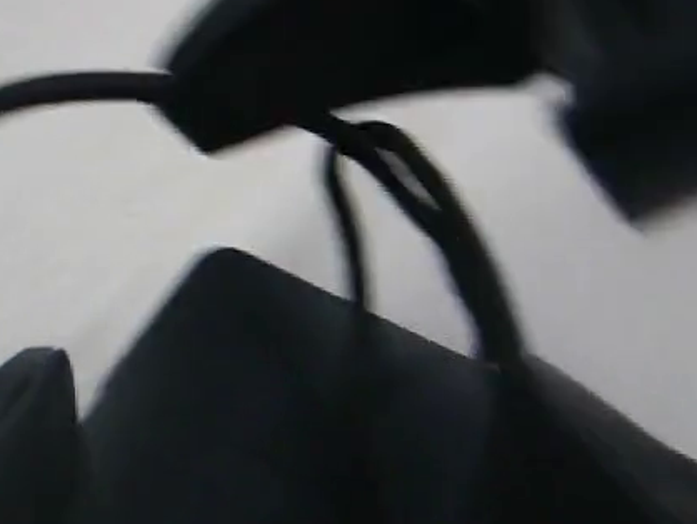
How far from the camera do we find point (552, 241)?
1.271 ft

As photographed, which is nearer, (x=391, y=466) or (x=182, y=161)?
(x=391, y=466)

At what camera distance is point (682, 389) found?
0.348 metres

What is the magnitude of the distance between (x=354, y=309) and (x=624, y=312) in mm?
161

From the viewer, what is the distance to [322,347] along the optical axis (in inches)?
9.71

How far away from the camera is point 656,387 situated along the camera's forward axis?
0.345m

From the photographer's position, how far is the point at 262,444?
224 millimetres

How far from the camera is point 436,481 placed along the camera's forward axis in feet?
0.750

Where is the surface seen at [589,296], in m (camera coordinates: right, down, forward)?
(0.105, 0.015, 0.370)

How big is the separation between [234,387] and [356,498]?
0.147 feet

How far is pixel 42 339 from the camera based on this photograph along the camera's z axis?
303 mm

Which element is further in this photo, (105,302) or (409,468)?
(105,302)

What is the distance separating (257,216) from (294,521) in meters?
0.174

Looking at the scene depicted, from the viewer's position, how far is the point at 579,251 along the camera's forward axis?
387 millimetres

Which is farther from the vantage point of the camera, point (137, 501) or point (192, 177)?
point (192, 177)

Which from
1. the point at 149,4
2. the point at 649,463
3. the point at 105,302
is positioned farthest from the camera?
the point at 149,4

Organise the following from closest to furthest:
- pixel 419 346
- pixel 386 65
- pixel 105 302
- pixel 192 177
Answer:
pixel 386 65
pixel 419 346
pixel 105 302
pixel 192 177

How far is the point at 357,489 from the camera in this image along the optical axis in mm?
222

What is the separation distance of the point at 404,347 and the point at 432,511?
50 mm

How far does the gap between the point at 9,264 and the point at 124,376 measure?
0.119 metres

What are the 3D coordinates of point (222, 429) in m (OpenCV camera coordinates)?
(-0.034, 0.046, 0.224)

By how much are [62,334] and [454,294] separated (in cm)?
16.2

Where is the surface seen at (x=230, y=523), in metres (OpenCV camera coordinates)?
(-0.030, 0.066, 0.209)
